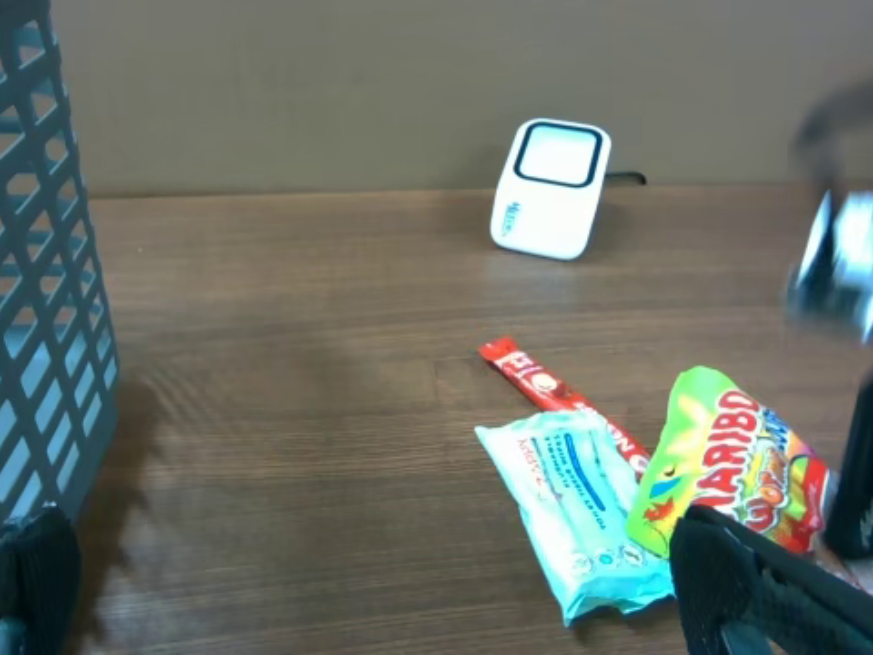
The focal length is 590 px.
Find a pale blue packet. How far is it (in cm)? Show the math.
Location: (568, 475)
Edges: (538, 416), (629, 612)
Apparent size = sqrt((629 - 538)^2 + (612 - 416)^2) = 216 px
Physical size ≈ 11.4 cm
Distance from the camera = focal length * physical size / apparent size = 590 * 11.4 / 216 = 31.1 cm
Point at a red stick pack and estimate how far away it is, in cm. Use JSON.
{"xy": [551, 393], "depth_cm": 40.0}
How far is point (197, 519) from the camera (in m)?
0.336
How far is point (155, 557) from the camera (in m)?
0.318
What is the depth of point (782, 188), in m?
0.670
